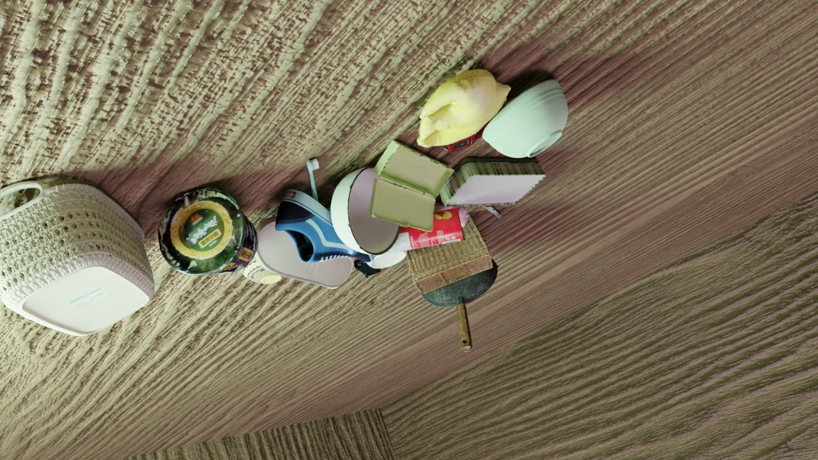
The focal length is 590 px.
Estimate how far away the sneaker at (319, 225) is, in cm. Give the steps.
Opposite edges: (296, 190), (362, 260)
Real span parallel to the image plane ≈ 17.3 cm
Span in pixels = sqrt((362 - 296)^2 + (260 - 190)^2) = 96 px
Depth = focal length * real span / span in pixels = 590 * 17.3 / 96 = 106.3 cm
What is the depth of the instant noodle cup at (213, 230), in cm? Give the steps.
Opposite edges: (157, 234), (257, 234)
Real span parallel to the image plane ≈ 15.9 cm
Span in pixels = 257 - 157 = 100 px
Depth = focal length * real span / span in pixels = 590 * 15.9 / 100 = 93.8 cm
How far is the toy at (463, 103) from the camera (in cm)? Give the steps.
Opposite edges: (420, 146), (492, 74)
Real span parallel to the image plane ≈ 15.5 cm
Span in pixels = sqrt((492 - 420)^2 + (146 - 74)^2) = 102 px
Depth = focal length * real span / span in pixels = 590 * 15.5 / 102 = 89.7 cm
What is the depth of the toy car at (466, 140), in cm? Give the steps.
Opposite edges: (442, 149), (484, 128)
Real span parallel to the image plane ≈ 7.9 cm
Span in pixels = sqrt((484 - 442)^2 + (149 - 128)^2) = 47 px
Depth = focal length * real span / span in pixels = 590 * 7.9 / 47 = 99.2 cm
